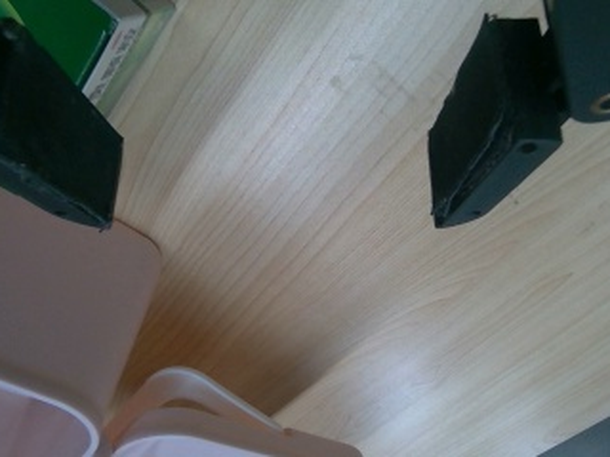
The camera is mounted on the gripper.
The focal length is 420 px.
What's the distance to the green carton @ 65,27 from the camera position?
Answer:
~5.6 inches
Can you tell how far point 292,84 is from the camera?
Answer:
~8.8 inches
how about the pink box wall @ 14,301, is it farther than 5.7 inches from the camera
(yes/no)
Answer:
yes
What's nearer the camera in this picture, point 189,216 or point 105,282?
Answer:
point 105,282
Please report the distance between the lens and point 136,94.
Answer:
~8.9 inches
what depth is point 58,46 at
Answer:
~5.7 inches
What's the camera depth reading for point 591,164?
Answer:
~9.6 inches
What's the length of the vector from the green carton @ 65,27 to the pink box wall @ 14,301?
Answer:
~4.7 inches
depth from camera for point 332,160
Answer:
~9.7 inches
